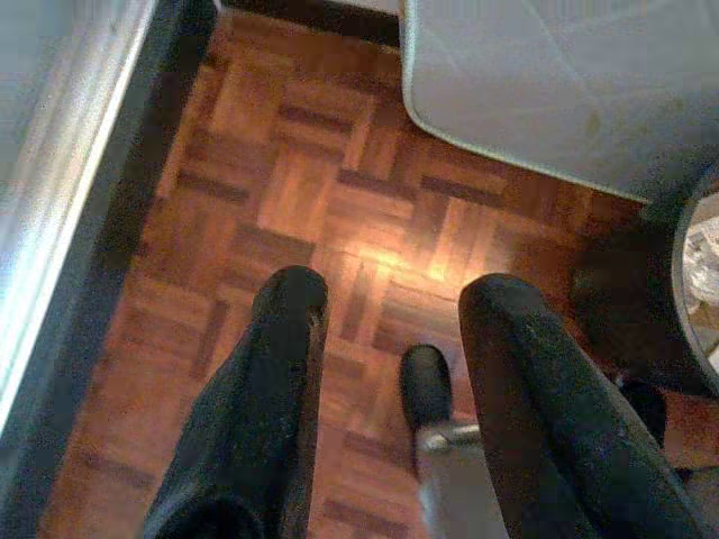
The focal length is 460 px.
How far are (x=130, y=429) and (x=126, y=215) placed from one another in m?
0.31

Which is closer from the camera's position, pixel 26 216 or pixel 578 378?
pixel 578 378

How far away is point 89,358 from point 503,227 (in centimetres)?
63.5

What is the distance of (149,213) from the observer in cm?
70.1

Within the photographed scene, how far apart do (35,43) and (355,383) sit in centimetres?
58.3

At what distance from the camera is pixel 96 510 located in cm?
65.3

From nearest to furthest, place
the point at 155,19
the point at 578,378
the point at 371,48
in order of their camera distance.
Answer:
the point at 578,378 < the point at 155,19 < the point at 371,48

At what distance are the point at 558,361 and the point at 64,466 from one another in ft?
2.63

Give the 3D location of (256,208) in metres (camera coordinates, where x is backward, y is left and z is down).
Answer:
(-0.692, 0.161, -0.091)

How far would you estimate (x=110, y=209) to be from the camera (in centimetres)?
62.3

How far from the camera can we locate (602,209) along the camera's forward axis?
658 millimetres

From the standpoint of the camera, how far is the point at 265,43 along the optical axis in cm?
72.3

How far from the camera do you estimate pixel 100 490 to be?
2.149 feet

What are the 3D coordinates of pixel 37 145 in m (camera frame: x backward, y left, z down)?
(-0.568, 0.408, -0.154)

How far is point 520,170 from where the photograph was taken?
2.209 ft

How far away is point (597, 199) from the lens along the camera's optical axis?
0.66 m

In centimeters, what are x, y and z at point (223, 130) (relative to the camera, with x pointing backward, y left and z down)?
(-71.0, 21.8, -21.4)

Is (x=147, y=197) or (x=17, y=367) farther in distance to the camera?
(x=147, y=197)

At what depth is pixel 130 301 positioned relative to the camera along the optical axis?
2.249ft

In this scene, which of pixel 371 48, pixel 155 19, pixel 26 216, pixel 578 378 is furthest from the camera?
pixel 371 48

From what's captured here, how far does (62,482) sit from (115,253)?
1.123 ft

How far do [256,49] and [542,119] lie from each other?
46.1 centimetres

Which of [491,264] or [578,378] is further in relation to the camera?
[491,264]
